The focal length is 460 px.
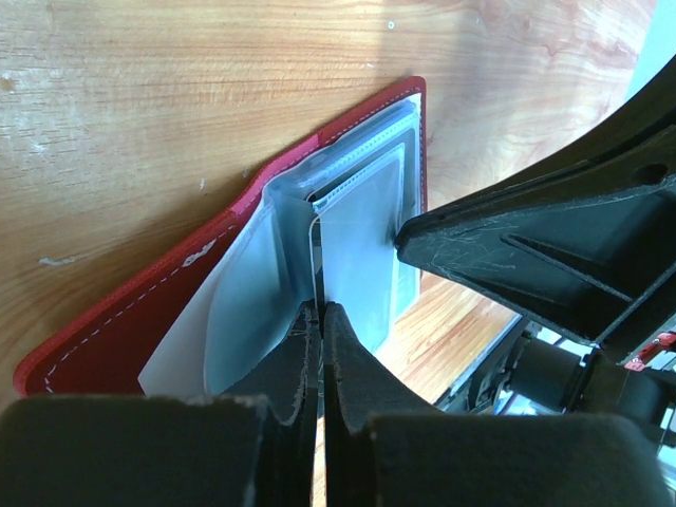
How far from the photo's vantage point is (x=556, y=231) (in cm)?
15.8

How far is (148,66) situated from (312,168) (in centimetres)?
5.5

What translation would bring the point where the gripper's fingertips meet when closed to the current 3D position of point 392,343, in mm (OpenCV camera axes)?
(35, 30, 97)

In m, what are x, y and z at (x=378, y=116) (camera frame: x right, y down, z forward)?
(0.014, -0.048, 0.161)

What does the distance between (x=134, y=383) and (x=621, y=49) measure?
541 millimetres

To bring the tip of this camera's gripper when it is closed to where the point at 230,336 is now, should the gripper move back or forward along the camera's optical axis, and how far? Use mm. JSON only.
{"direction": "back", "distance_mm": 18}

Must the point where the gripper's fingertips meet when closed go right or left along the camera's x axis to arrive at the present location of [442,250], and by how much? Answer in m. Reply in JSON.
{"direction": "right", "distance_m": 0.043}

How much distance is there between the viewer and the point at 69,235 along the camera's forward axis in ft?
0.304

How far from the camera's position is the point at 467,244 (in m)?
0.162

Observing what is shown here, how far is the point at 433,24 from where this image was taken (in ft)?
0.579

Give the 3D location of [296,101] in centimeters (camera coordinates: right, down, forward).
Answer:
(-1.2, -4.4, 13.2)

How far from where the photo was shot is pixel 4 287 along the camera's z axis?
0.282ft

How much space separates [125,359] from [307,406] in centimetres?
6.2

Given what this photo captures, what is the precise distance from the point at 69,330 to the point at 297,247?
0.063 m

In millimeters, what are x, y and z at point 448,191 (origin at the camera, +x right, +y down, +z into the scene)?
(57, -32, 238)

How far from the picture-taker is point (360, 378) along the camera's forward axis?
8.5cm

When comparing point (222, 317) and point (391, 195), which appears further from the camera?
point (391, 195)

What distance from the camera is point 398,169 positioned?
169 millimetres

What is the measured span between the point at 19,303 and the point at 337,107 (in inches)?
4.08

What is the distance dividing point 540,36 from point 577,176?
16.3 centimetres

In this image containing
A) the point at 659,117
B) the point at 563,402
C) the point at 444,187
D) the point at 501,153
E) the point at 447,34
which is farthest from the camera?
the point at 563,402

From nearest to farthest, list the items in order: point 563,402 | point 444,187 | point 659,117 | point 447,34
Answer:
point 659,117 → point 447,34 → point 444,187 → point 563,402

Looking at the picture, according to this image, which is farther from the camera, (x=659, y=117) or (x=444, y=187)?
(x=444, y=187)

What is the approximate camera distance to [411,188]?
181mm

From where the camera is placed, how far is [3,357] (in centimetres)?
9.0

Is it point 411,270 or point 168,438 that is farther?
point 411,270

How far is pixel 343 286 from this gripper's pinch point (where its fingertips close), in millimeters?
14
